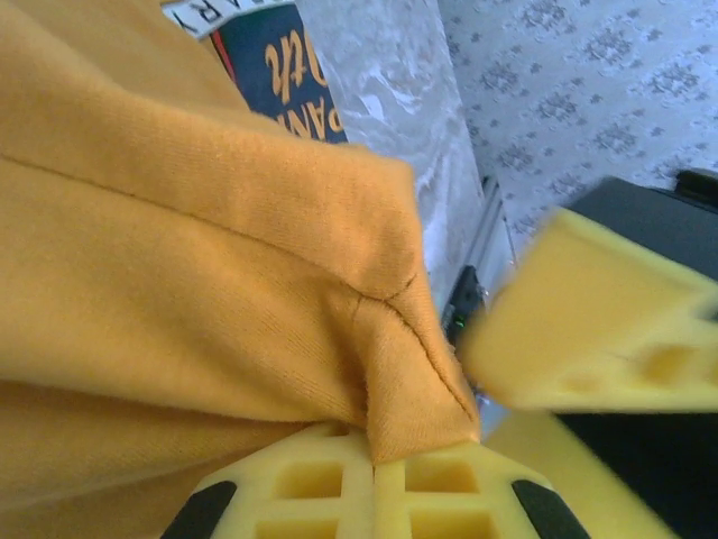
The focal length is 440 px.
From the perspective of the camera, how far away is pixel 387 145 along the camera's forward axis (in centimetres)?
36.0

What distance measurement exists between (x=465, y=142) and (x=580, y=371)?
503 mm

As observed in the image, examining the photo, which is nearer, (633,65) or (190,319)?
(190,319)

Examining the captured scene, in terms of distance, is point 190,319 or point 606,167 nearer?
point 190,319

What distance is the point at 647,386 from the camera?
0.08 meters

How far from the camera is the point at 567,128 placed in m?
0.58

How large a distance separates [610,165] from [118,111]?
0.65 m

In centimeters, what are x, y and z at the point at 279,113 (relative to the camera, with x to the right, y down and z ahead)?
(-4.4, -8.1, 22.9)

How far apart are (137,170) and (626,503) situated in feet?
0.46

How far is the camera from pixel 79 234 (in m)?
0.07

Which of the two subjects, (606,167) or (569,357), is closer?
(569,357)

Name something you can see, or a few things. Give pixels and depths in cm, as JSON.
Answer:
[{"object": "t-shirt", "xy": [224, 258], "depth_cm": 7.3}]

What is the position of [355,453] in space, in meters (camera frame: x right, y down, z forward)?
(-0.002, 0.030, 0.071)

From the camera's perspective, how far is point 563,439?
132 millimetres

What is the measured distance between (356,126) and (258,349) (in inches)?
10.71

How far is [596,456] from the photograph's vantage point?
0.424ft

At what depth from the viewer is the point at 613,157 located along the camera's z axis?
1.913 ft

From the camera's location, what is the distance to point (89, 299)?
6.9cm
